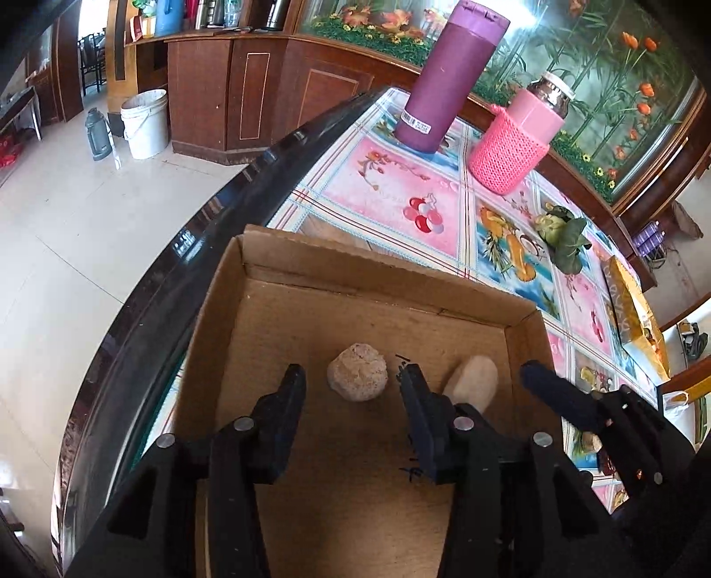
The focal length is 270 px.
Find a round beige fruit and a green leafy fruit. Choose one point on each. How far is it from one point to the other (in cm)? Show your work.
Round beige fruit: at (358, 371), depth ≈ 12.3 cm
Green leafy fruit: at (565, 236), depth ≈ 26.2 cm
Gap in the image plane ≈ 28.7 cm
Depth gap = 26.2 − 12.3 = 13.9 cm
Total distance = √(gap in the image plane² + depth gap²) = √(28.7² + 13.9²) = 31.9 cm
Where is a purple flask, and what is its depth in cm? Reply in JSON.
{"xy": [449, 76], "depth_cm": 21.4}
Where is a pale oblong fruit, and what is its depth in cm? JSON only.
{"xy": [473, 383], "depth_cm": 13.5}
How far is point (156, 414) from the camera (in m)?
0.103
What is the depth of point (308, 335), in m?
0.147
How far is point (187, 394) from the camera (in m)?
0.089
